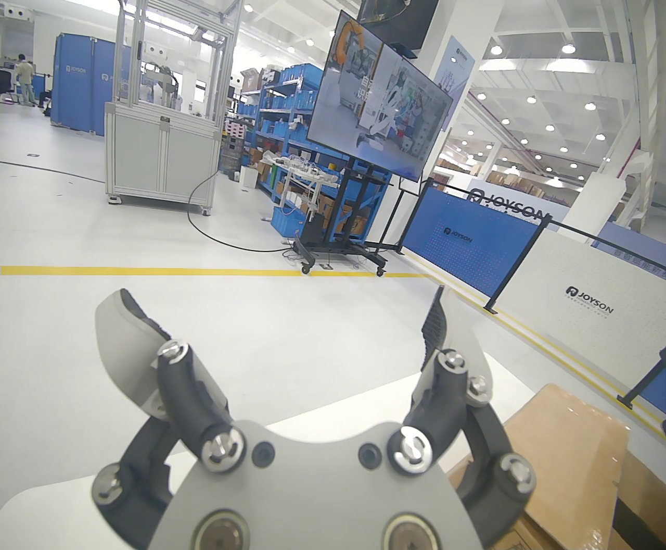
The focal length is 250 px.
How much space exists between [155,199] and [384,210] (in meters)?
2.745

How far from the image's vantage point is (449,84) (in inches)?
107.90

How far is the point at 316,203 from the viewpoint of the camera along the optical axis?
102.37 inches

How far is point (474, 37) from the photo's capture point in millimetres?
2603

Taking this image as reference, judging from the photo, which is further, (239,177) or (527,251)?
(239,177)

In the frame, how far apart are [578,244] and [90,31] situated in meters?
7.407

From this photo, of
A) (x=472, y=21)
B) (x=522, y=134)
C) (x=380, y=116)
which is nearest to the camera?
(x=380, y=116)

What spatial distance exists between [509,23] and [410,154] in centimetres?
358.0

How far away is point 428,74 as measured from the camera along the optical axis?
255.3 cm

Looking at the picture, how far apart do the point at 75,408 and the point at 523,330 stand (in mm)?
3467

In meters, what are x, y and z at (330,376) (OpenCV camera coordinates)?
(0.062, 0.505, 1.292)

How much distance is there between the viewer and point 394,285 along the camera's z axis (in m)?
2.656

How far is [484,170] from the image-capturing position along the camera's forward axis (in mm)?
6062

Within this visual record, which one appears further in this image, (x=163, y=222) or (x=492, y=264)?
(x=492, y=264)

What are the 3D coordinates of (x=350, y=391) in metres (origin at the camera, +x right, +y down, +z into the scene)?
(0.164, 0.562, 1.240)

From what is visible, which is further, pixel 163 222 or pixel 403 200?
pixel 403 200

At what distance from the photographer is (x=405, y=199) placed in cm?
336.6

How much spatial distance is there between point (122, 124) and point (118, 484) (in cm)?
296.7

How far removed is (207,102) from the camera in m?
2.704

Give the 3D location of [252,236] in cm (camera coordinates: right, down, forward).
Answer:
(-70.1, -46.2, 265.7)

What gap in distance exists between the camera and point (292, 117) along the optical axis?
370.4 cm

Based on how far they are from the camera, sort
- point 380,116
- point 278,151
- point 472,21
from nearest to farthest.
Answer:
point 380,116, point 472,21, point 278,151

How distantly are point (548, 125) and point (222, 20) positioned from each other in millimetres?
6707
